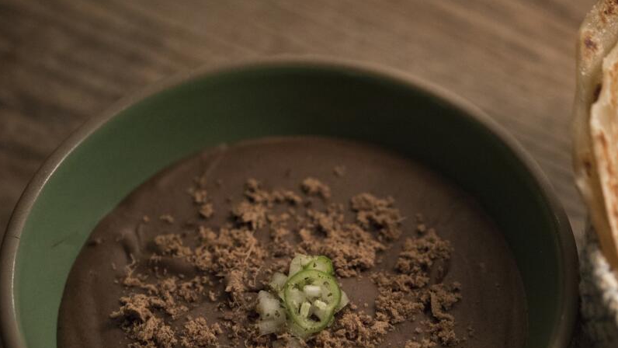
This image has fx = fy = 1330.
Prompt: The green ceramic bowl at (267,114) — depth? No need to be exact.
Response: 40 centimetres

